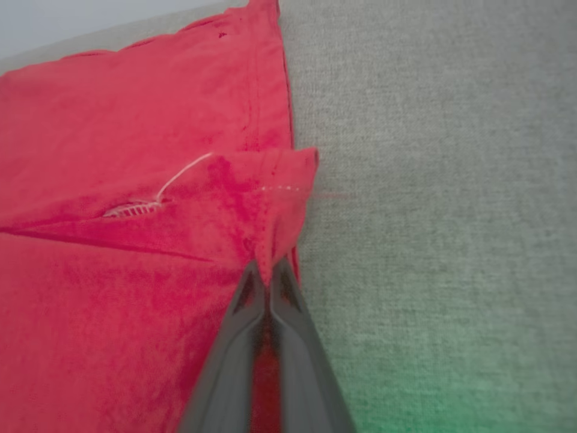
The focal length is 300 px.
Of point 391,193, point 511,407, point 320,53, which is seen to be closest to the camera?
point 511,407

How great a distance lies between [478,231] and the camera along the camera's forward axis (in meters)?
0.10

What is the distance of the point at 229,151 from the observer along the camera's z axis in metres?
0.12

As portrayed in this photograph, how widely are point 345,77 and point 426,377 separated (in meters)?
0.13

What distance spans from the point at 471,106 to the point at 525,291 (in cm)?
7.8

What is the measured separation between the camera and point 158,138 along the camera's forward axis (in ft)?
0.45

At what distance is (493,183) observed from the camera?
0.11 meters

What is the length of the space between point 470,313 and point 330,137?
0.273 feet

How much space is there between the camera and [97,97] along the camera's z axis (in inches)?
6.16

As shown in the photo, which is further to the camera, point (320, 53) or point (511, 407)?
point (320, 53)

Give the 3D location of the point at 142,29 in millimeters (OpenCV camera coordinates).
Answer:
(-117, -151, 224)

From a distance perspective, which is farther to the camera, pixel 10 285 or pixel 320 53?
pixel 320 53

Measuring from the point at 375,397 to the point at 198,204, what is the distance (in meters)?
0.09

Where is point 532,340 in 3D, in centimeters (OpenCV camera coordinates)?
(7.0, 3.6, 8.9)

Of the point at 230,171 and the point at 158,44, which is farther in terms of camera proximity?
the point at 158,44

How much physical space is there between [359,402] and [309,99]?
4.93 inches

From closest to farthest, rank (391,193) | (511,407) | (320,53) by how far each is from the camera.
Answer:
1. (511,407)
2. (391,193)
3. (320,53)

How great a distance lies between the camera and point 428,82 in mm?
140

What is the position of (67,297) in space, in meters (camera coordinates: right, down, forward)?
(-0.083, 0.031, 0.103)

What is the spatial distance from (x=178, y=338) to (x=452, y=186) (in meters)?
0.11

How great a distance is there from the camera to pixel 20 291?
10.6cm

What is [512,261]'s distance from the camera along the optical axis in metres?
0.10

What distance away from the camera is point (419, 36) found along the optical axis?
0.16m
